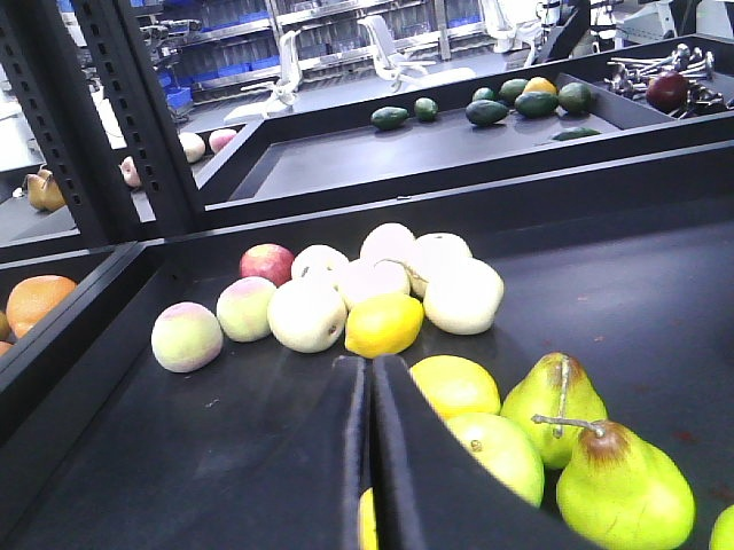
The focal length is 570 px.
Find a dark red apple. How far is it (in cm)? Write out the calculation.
Position in the image: (666, 94)
Endpoints: (660, 76), (675, 108)
Size in the image = sqrt((675 - 660)^2 + (108 - 76)^2) = 35 px
Actual size ≈ 7.1 cm
Depth = focal length * actual size / size in the image = 570 * 7.1 / 35 = 115.6 cm
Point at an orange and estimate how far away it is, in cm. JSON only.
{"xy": [34, 297], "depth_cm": 74.3}
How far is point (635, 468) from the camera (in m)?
0.328
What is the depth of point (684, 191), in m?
0.765
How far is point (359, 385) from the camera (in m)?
0.101
